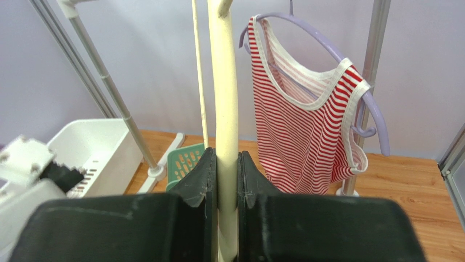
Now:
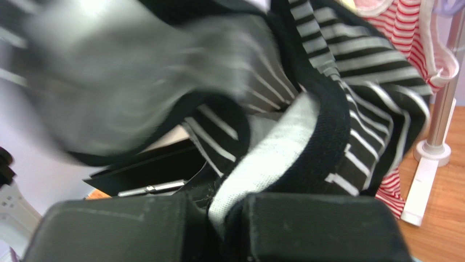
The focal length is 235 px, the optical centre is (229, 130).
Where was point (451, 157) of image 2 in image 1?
hidden
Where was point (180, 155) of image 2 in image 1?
out of view
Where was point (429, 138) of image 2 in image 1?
[345, 189]
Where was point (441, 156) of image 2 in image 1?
hidden
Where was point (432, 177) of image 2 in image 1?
hidden
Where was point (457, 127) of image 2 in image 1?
hidden
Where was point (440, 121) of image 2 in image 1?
[352, 178]
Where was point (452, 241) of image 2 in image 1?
out of view
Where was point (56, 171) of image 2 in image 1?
out of view
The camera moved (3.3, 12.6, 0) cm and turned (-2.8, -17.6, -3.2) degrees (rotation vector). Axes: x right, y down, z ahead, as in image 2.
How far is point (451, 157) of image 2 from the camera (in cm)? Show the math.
In image 1: hidden, so can't triangulate
Depth ≈ 49.7 cm
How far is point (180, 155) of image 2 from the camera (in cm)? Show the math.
In image 1: out of view, so can't triangulate
Depth ≈ 29.6 cm
